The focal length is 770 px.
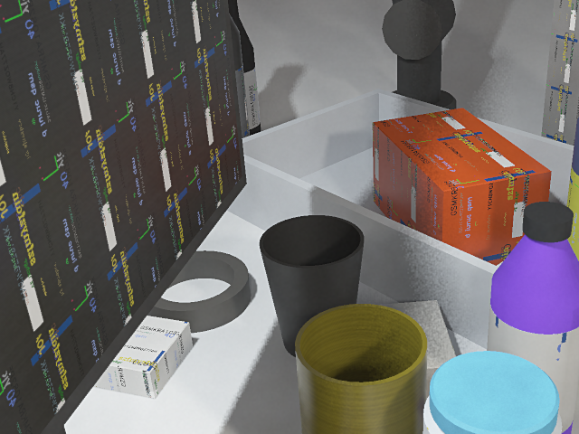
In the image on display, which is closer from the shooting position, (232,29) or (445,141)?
(445,141)

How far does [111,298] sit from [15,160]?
0.11 m

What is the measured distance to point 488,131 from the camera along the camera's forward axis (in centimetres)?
78.3

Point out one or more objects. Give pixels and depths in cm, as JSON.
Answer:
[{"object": "bottle", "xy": [543, 302], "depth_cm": 47.2}, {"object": "mug", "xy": [362, 358], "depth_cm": 52.8}, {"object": "box", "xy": [456, 181], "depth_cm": 68.7}]

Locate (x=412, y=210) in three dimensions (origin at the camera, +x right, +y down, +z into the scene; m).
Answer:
(0.121, -0.007, 0.757)

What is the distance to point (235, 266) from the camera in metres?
0.73

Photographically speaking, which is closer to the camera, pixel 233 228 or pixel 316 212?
pixel 316 212

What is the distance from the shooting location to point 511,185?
689 mm

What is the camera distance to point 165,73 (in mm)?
457

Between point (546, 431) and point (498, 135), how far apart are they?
43.3 centimetres

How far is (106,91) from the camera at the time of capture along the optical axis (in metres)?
0.40

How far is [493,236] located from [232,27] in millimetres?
361

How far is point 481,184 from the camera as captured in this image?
68.0cm

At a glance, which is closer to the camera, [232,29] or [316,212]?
[316,212]

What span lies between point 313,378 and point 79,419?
23.3 centimetres

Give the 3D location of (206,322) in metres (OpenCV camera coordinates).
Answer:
(-0.073, 0.093, 0.680)

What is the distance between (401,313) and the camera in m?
0.50

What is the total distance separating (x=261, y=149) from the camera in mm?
886
